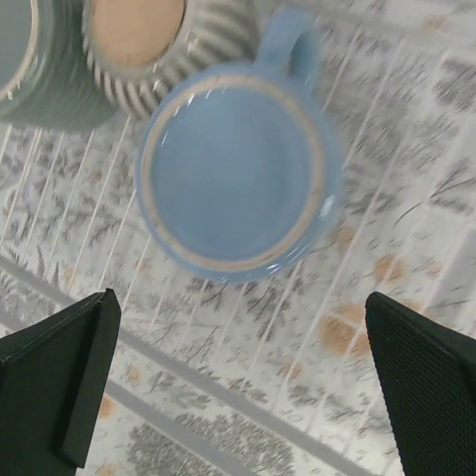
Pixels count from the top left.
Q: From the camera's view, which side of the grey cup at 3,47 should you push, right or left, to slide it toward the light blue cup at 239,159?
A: Left
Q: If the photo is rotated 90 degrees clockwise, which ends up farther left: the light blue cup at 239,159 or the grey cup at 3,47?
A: The light blue cup
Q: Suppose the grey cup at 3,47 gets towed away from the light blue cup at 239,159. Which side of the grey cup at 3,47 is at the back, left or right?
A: Right
